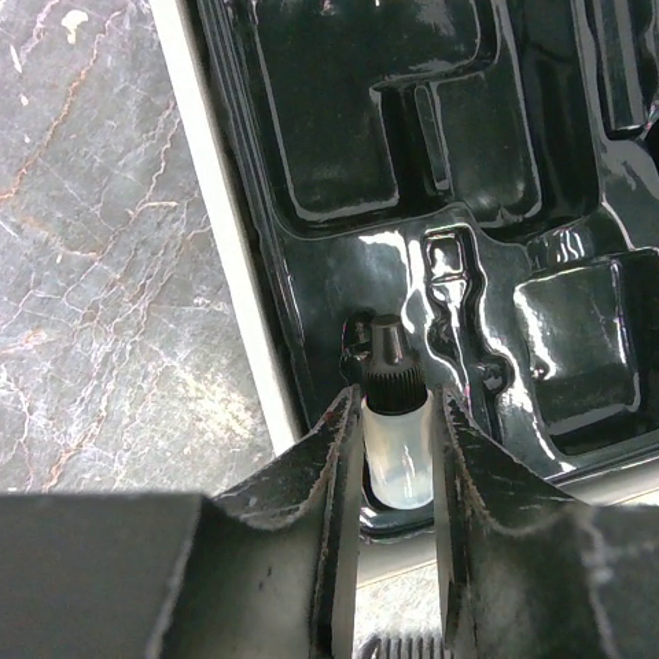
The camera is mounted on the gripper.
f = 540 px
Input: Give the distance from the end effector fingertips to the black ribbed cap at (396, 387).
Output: approx. 15 mm
